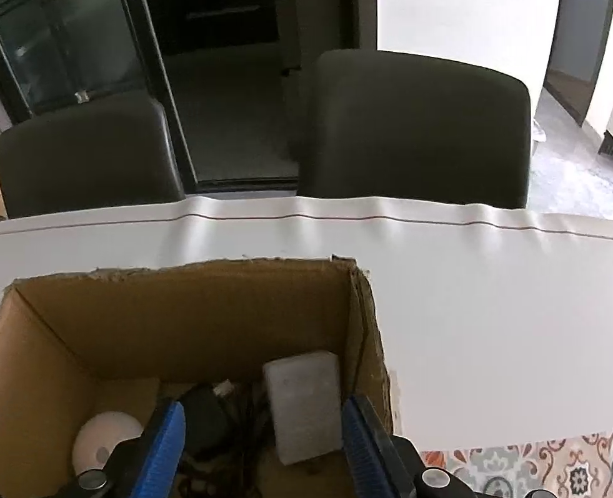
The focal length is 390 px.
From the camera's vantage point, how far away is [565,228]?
43.8 cm

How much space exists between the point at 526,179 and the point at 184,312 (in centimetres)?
59.1

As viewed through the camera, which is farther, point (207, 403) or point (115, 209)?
point (115, 209)

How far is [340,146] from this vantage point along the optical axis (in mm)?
606

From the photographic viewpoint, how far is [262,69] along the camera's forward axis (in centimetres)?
252.7

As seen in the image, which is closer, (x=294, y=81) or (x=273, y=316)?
(x=273, y=316)

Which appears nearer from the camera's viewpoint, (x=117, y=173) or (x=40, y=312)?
(x=40, y=312)

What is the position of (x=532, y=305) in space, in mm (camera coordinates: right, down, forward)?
(245, 51, 361)

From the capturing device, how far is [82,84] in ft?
4.109

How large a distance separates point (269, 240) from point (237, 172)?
1.346m

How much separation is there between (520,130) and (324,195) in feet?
1.166

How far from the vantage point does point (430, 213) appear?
45.1cm

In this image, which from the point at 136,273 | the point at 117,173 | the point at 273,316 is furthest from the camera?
the point at 117,173

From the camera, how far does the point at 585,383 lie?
0.296 metres

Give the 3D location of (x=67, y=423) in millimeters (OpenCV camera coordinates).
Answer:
(-193, 138, 245)

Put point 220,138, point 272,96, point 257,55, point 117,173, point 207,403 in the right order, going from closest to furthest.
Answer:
point 207,403 < point 117,173 < point 220,138 < point 272,96 < point 257,55

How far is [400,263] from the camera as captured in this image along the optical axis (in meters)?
0.401

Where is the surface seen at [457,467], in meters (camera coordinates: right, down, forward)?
(0.128, 0.169, 0.258)

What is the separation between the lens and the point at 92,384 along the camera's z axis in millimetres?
294

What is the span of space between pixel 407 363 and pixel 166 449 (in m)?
0.274

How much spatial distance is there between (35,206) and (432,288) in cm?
61.4

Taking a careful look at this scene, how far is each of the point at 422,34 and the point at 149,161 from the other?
96.3 cm

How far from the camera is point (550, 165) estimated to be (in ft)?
5.990
